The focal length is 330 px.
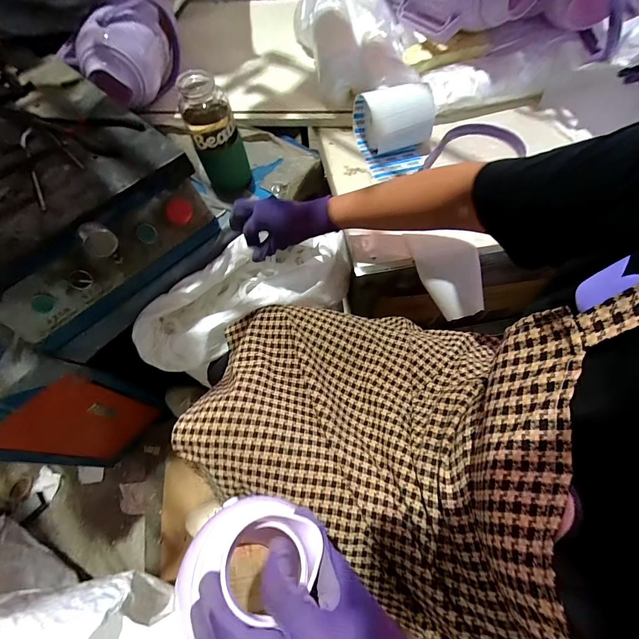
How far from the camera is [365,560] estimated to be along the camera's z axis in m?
0.37

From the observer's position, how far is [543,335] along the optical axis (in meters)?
0.26

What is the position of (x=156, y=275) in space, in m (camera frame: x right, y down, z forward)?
(-0.282, -0.075, 0.573)

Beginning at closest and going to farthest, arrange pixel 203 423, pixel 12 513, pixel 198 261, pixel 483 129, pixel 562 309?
pixel 562 309 → pixel 203 423 → pixel 198 261 → pixel 483 129 → pixel 12 513

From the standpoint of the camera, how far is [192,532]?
0.72 meters

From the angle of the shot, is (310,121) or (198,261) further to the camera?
(310,121)

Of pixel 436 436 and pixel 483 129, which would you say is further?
pixel 483 129

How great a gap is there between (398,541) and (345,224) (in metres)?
0.42

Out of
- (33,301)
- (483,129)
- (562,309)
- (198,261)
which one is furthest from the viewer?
(483,129)

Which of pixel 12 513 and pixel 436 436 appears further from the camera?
pixel 12 513

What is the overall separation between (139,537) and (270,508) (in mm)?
838

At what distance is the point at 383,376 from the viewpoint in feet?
1.52

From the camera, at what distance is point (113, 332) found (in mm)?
584

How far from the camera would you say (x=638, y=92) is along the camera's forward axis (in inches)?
32.70

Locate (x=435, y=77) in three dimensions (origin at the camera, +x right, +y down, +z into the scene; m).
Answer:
(0.284, -0.591, 0.814)

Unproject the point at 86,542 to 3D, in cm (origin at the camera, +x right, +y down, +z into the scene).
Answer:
(-62.4, 59.9, 87.0)

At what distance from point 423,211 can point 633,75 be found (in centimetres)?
74.6

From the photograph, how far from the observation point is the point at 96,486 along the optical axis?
932mm

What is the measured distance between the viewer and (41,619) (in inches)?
17.53

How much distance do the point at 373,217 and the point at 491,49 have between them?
67.5cm

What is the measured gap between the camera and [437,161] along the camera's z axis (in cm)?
69.1

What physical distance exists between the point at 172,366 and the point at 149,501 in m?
0.46

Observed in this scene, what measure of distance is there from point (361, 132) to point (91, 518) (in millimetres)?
1218
